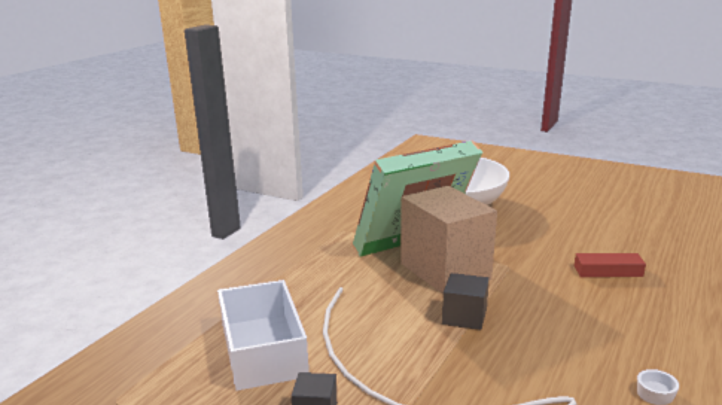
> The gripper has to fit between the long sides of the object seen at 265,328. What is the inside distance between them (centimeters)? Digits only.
5.9
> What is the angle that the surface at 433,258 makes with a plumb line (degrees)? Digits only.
0
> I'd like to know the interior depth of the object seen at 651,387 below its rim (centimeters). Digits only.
1.0
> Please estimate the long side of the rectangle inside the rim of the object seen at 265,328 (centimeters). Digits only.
10.2
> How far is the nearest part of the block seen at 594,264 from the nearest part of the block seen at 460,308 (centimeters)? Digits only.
13.4
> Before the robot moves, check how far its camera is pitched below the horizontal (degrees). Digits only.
22
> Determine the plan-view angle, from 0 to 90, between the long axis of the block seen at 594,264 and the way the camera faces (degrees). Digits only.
88
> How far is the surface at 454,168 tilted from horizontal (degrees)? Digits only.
65
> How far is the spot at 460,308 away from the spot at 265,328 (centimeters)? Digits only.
19.0
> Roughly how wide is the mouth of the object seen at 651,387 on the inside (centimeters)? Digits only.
2.8
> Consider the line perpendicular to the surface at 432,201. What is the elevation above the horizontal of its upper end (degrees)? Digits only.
90
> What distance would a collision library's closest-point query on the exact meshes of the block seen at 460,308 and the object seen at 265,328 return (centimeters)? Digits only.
14.2
